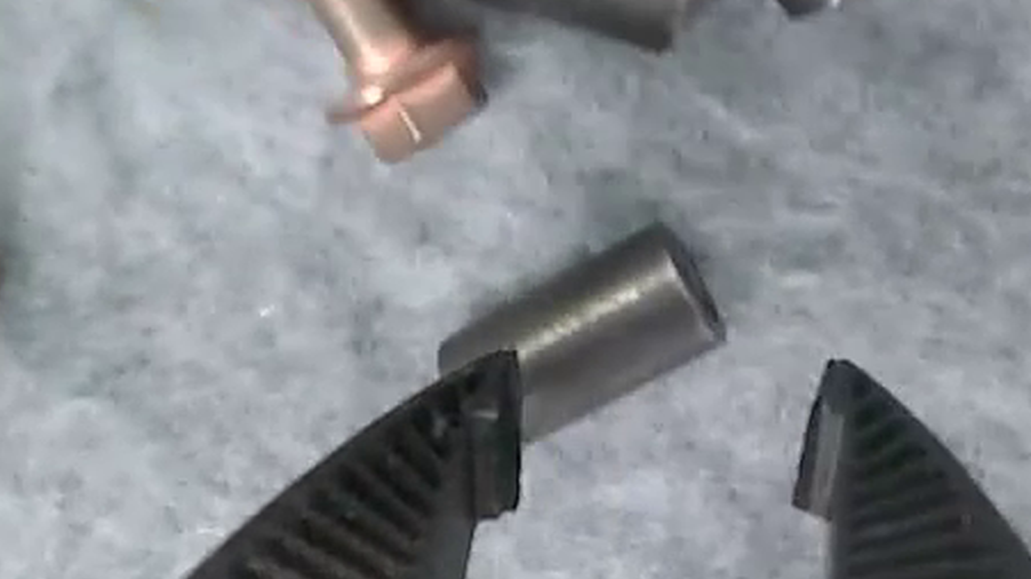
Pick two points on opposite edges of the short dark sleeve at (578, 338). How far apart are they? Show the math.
Actual size ≈ 1.7 cm
Opposite edges: (548, 279), (610, 399)
Size in the image = √((610 − 548)² + (399 − 279)²) = 135 px
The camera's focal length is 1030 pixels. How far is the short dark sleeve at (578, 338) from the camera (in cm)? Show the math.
Distance from the camera = focal length × actual size ÷ size in the image = 1030 × 1.7 ÷ 135 = 13.0 cm
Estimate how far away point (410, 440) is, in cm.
10.9
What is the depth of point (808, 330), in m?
0.143
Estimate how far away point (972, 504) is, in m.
0.102
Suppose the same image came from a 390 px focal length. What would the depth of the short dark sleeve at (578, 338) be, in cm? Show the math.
Distance from the camera = focal length × actual size ÷ size in the image = 390 × 1.7 ÷ 135 = 4.9 cm
